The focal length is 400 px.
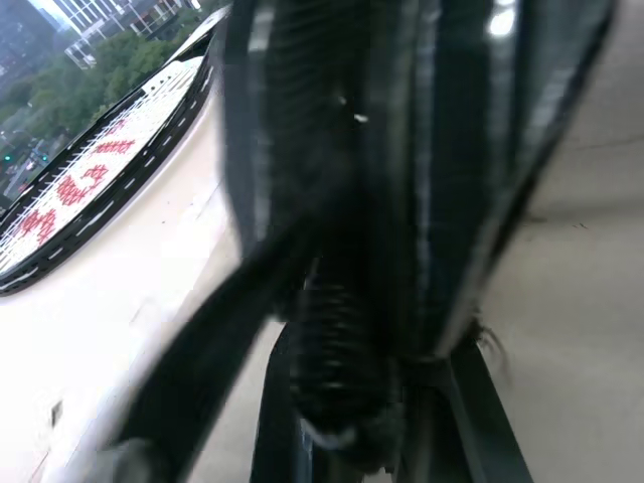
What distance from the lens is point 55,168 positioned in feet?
1.624

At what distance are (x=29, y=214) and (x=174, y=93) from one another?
21.2cm

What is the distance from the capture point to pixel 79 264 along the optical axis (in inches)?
12.72

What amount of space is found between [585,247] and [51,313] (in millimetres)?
330

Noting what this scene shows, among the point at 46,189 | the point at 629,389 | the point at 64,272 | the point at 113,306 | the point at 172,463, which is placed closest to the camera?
the point at 172,463

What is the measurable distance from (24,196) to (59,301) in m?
0.258

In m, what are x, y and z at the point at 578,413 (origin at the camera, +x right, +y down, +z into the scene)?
(0.054, 0.035, 0.082)

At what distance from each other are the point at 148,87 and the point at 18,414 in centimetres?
44.5

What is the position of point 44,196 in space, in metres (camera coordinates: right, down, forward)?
(-0.319, -0.054, 0.455)

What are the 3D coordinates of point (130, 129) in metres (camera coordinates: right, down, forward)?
(-0.218, -0.131, 0.451)

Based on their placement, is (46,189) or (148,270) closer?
(148,270)

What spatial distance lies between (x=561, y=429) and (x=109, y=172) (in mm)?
419

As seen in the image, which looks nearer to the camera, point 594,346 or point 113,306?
point 594,346

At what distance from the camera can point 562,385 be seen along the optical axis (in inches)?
3.37

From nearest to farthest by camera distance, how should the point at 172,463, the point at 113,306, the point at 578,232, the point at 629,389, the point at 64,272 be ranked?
the point at 172,463
the point at 629,389
the point at 578,232
the point at 113,306
the point at 64,272

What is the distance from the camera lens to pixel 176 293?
0.225 meters

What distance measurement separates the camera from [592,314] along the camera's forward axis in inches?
3.58

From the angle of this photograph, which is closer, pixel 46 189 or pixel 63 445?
pixel 63 445

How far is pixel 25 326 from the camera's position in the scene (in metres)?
0.297

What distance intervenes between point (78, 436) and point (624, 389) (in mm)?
219

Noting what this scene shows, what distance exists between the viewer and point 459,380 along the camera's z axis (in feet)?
0.213

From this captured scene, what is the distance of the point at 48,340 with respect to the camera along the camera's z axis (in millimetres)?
265

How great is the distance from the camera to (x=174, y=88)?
47.4 centimetres
